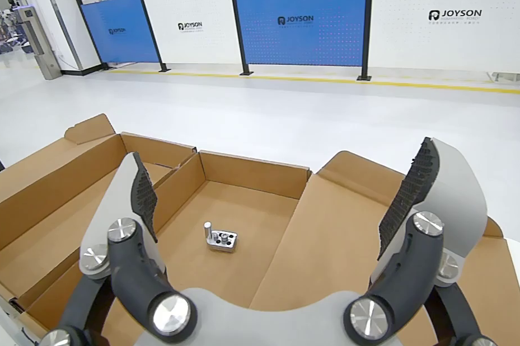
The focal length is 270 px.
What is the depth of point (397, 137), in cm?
162.5
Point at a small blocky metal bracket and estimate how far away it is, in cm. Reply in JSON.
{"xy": [220, 242], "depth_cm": 37.6}
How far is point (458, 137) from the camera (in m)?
1.573
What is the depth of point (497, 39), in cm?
188.3
